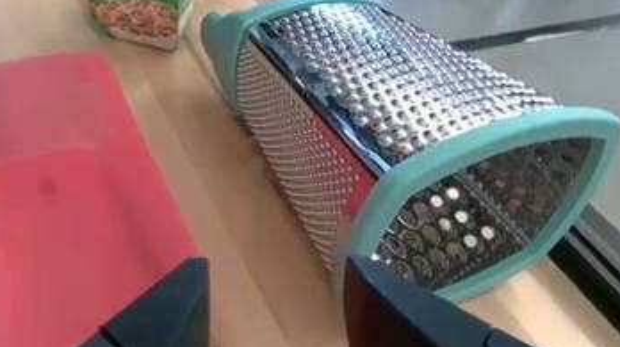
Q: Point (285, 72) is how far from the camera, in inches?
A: roughly 12.8 in
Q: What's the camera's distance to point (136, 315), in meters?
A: roughly 0.077 m
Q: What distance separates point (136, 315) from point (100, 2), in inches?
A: roughly 15.9 in
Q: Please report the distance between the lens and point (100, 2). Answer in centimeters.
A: roughly 42.7 cm
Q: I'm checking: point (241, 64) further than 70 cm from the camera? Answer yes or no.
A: no
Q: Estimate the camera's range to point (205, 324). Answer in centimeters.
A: roughly 9.3 cm
